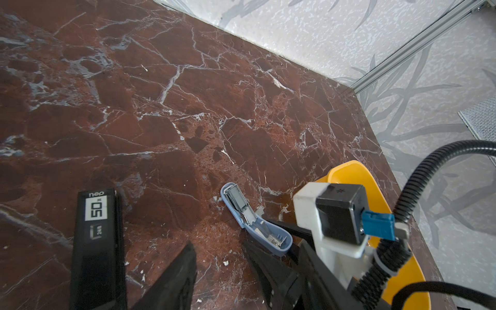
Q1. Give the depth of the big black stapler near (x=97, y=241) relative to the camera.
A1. 12.9 cm, roughly.

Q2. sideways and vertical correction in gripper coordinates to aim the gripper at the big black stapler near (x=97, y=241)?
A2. Move the gripper 11.0 cm left and 2.5 cm down.

